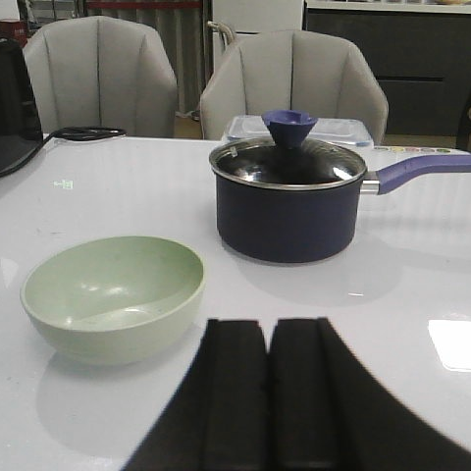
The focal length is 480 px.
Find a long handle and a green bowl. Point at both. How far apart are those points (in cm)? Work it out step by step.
Long handle: at (393, 176), depth ~ 52.7 cm
Green bowl: at (110, 301), depth ~ 43.7 cm
Offset in the image plane ~ 30.6 cm
Depth offset = 52.7 - 43.7 = 9.0 cm
Straight-line distance = sqrt(offset in the image plane**2 + depth offset**2) = sqrt(30.6**2 + 9.0**2) = 31.9 cm
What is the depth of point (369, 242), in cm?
55.7
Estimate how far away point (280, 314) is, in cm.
42.9
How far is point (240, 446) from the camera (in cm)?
7.5
